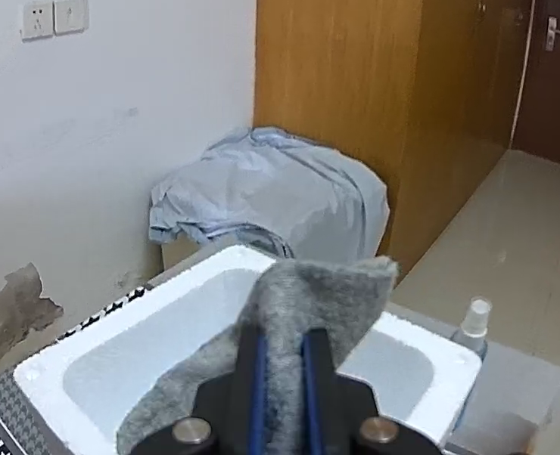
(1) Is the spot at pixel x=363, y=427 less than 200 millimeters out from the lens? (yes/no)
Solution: yes
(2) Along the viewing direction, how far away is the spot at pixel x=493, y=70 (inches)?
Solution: around 85.4 inches
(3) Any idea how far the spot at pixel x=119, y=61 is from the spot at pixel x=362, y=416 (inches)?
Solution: around 48.5 inches
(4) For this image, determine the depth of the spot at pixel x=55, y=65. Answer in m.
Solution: around 0.982 meters
